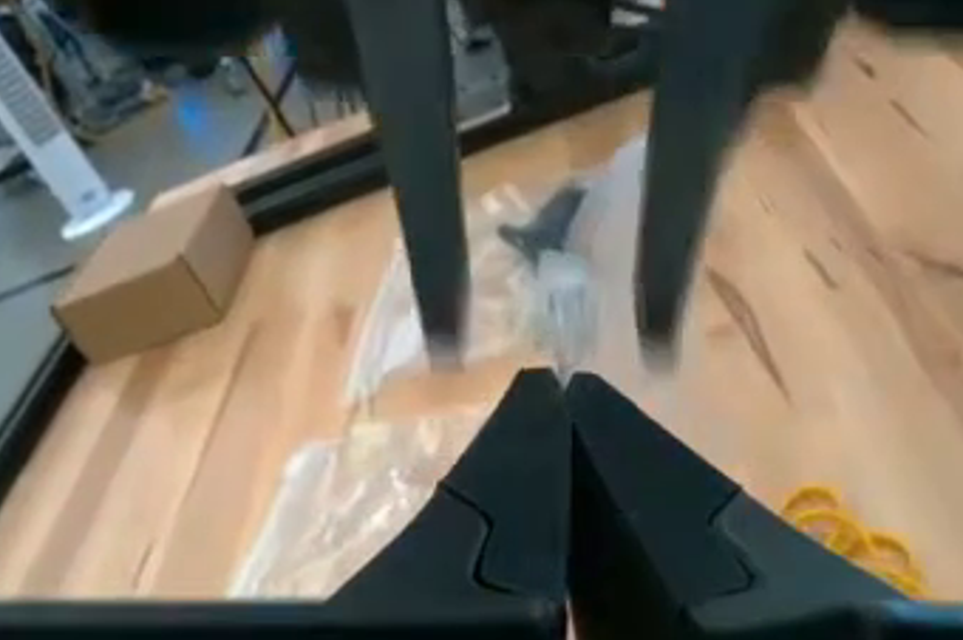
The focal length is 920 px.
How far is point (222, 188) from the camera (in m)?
0.666
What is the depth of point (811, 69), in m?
0.160
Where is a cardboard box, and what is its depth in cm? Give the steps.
Location: (148, 293)
Edge pixels: (61, 325), (251, 230)
Apparent span = √((251 − 61)² + (325 − 230)²) = 212 px
True span ≈ 14.2 cm
Distance from the camera = focal length × true span / apparent span = 920 × 14.2 / 212 = 61.6 cm
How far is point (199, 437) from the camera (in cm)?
50.0
